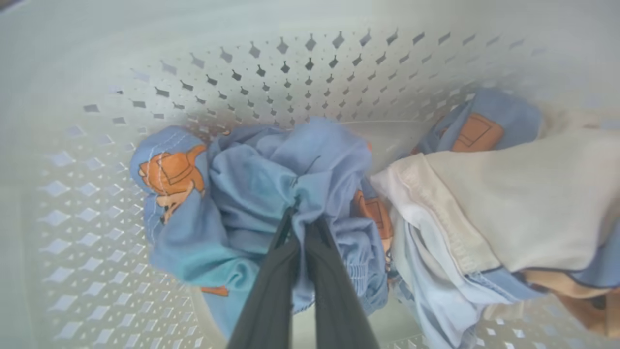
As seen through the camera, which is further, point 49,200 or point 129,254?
point 129,254

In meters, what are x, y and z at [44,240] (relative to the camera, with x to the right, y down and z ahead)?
(-0.110, 0.030, 0.093)

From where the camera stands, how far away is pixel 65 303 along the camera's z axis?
10.0 centimetres

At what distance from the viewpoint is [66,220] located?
0.10 m

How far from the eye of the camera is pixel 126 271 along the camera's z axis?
0.437 feet

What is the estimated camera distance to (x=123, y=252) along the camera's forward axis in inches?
5.20

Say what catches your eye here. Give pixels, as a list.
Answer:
- basket (290, 72)
- cream garment (522, 203)
- blue garment (242, 203)
- clothes (333, 155)

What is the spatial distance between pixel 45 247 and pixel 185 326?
0.12m

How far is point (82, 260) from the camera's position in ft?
0.36

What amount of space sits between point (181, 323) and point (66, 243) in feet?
0.34

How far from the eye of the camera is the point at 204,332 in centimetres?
18.5

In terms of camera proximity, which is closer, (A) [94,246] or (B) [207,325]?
(A) [94,246]

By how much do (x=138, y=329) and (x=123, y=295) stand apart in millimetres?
24

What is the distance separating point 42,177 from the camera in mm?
87

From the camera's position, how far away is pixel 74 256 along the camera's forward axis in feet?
0.35

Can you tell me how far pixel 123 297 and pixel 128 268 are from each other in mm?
15

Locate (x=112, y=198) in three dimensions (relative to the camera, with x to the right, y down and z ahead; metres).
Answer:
(-0.104, 0.016, 0.123)

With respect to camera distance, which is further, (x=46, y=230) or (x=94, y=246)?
(x=94, y=246)
